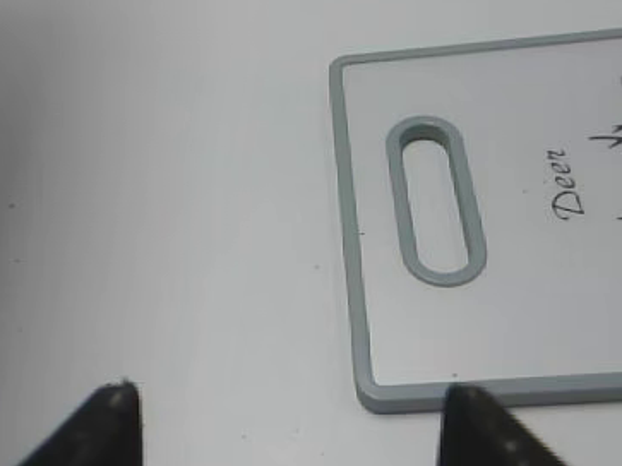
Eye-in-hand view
### Need depth of point [40, 119] from the camera.
(a) 479 mm (b) 726 mm
a

### Compared with point [50, 413], is point [334, 43] closer to the camera?
(a) Yes (b) No
b

### Using depth, how far is point [40, 119] from point [28, 374]?
(a) 167 mm (b) 87 mm
a

### What depth would a depth sensor at the camera report for point [168, 77]?
(a) 497 mm (b) 243 mm (c) 347 mm
a

### depth from camera for point [143, 21]
(a) 530 mm (b) 1101 mm
a

### Please tell me the depth of point [28, 374] as seen from the camera.
(a) 803 mm (b) 84 mm (c) 378 mm (d) 178 mm
c

### Between point [334, 43] and point [168, 77], what's the distance?
(a) 175 mm (b) 299 mm (c) 102 mm
c

### Find the distance between point [571, 160] and the camera.
(a) 947 mm (b) 433 mm
b

